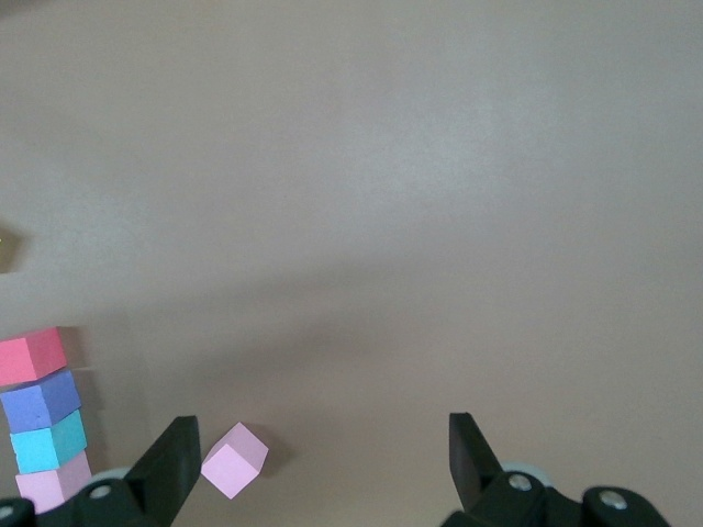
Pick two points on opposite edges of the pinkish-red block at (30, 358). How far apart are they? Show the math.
True span ≈ 6.4 cm
Opposite edges: (25, 334), (35, 380)
Span in pixels = sqrt((35 - 25)^2 + (380 - 334)^2) = 47 px
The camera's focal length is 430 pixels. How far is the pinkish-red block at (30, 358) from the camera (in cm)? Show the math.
Depth = focal length * true span / span in pixels = 430 * 6.4 / 47 = 58.6 cm
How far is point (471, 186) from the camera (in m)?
0.569
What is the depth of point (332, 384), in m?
0.617
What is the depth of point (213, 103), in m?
0.569
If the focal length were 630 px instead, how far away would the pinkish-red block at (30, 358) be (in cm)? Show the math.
Depth = focal length * true span / span in pixels = 630 * 6.4 / 47 = 85.8 cm
